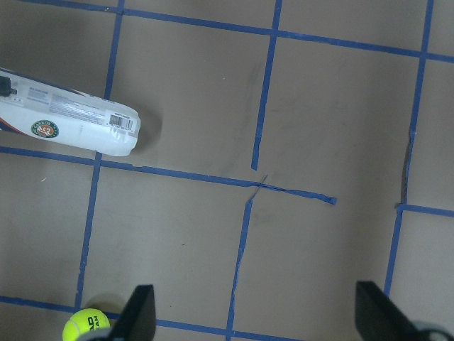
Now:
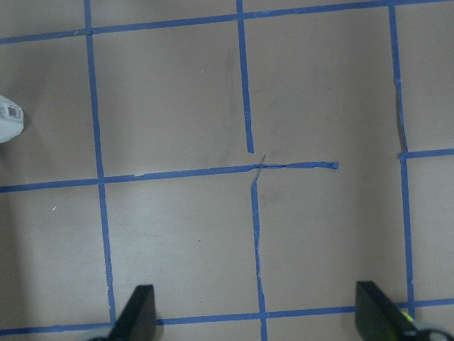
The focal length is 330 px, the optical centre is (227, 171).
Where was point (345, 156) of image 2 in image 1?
[345, 194]
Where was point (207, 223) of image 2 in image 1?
[194, 229]
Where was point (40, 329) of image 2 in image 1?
[1, 299]
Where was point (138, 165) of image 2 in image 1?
[139, 156]
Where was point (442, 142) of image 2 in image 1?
[441, 202]
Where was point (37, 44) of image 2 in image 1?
[64, 11]
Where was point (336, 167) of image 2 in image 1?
[334, 203]
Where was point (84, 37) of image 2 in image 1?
[113, 15]
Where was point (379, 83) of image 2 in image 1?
[394, 130]
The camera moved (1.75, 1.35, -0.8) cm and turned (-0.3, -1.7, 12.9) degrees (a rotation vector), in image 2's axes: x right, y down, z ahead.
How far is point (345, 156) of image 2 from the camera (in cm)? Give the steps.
Same point in image 1: (345, 194)
Lens distortion: small
Without the rotation = (345, 194) rotated by (0.3, 1.7, -12.9) degrees = (358, 164)
Disparity in x = 358 - 345 = 13 px
Pixels from centre = 358 - 227 = 131 px
Depth = (focal length * move right - pixels from centre * move ahead) / disparity = (330 * 1.75 - 131 * (-0.8)) / 13 = (577.5 - (-104.8)) / 13 = 682.3 / 13 = 52.5 cm
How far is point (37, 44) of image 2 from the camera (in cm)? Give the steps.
Same point in image 1: (64, 11)
Lens distortion: small
Without the rotation = (64, 11) rotated by (0.3, 1.7, -12.9) degrees = (44, 50)
Disparity in x = 44 - 37 = 7 px, too small to triangulate
Estimated depth: about 52.8 cm
